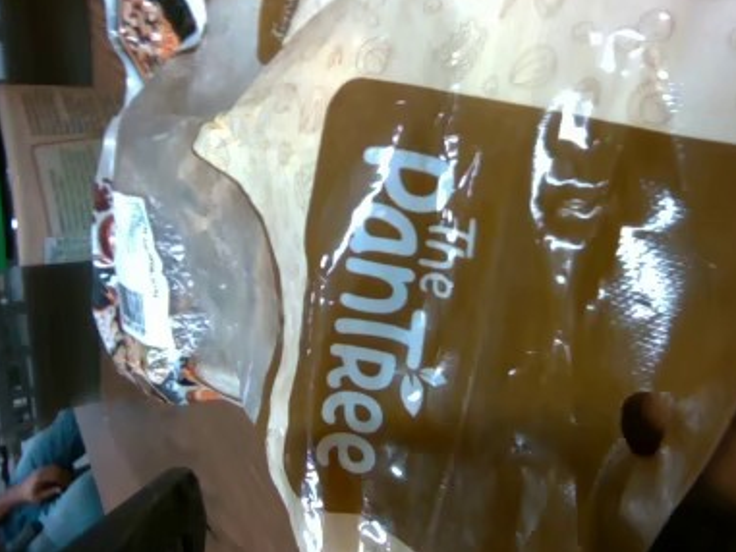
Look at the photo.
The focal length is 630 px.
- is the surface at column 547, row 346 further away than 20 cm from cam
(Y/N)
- N
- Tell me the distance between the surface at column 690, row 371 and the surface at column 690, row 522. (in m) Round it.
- 0.02 m
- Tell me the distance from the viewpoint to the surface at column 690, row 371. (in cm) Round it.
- 7 cm, roughly.
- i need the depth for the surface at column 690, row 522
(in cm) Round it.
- Looks like 8 cm.
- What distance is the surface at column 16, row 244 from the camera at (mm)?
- Looks like 253 mm.
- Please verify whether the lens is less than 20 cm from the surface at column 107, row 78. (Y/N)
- N
